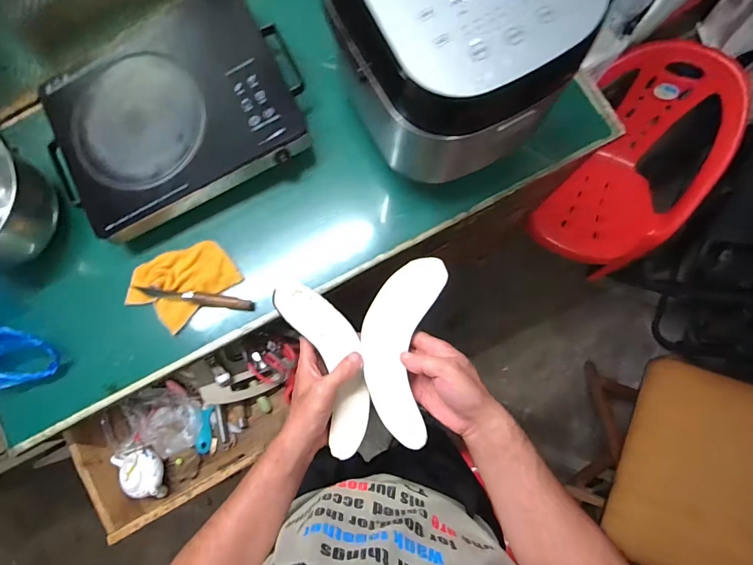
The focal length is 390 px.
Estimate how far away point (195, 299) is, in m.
0.645
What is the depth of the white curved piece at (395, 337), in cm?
45.2
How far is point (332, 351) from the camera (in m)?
0.462
